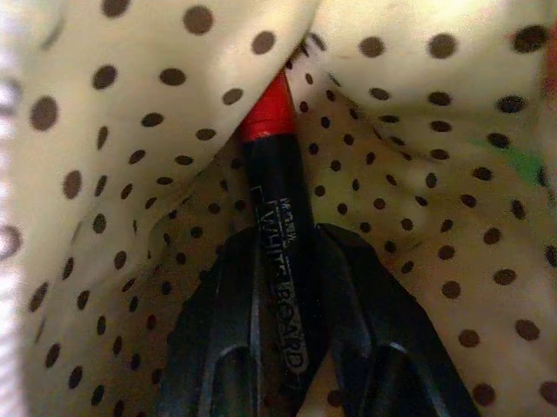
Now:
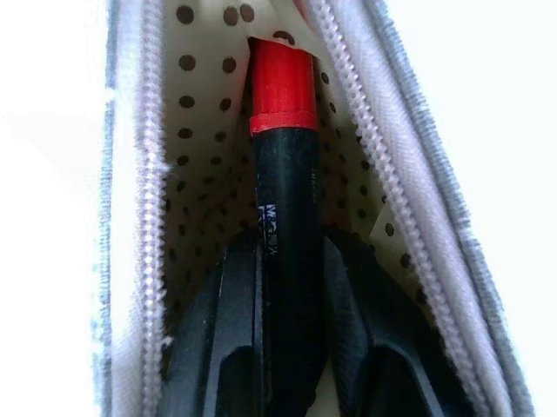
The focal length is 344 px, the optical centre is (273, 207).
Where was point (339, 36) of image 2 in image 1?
out of view
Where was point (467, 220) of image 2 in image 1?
out of view
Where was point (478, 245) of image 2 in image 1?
out of view
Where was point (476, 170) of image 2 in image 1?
out of view
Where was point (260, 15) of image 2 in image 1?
out of view
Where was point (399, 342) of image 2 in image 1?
on the gripper
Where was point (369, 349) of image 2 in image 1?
on the gripper
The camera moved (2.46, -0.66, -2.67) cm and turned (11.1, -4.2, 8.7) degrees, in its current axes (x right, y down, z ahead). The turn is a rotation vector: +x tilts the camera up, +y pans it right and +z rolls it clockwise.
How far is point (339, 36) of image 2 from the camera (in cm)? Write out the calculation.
Same point in image 1: out of view, so can't triangulate
Estimated depth ≈ 5.5 cm
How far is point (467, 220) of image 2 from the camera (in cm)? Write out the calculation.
Same point in image 1: out of view, so can't triangulate
Estimated depth ≈ 5.2 cm
